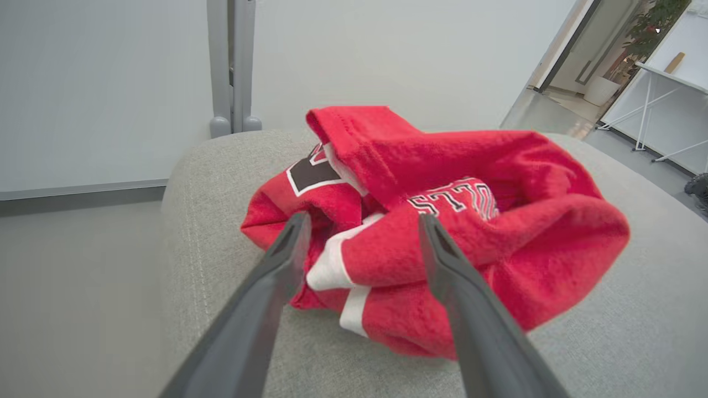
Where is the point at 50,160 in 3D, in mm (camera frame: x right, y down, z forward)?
(-579, -70, 490)

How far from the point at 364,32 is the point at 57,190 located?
2.381ft

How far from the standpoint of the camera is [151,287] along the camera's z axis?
502 millimetres

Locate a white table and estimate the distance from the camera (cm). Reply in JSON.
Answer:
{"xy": [653, 83], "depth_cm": 263.5}

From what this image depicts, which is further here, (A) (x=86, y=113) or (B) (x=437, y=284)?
(A) (x=86, y=113)

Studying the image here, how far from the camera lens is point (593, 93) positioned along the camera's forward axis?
374.0cm

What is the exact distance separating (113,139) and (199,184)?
1.298 feet

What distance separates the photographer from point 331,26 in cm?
56.2

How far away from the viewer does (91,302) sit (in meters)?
0.455

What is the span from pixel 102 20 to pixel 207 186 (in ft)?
1.240

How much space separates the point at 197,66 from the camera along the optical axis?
507mm

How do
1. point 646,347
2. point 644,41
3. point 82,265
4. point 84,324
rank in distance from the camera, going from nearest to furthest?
point 646,347 → point 84,324 → point 82,265 → point 644,41

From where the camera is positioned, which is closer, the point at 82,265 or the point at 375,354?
the point at 375,354

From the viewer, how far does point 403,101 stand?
0.779 metres

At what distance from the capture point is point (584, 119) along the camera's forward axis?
326.7 centimetres

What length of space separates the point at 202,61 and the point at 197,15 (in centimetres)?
7.6

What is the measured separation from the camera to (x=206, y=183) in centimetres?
29.1

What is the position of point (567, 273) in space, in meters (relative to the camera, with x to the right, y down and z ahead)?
(0.106, 0.038, 0.131)
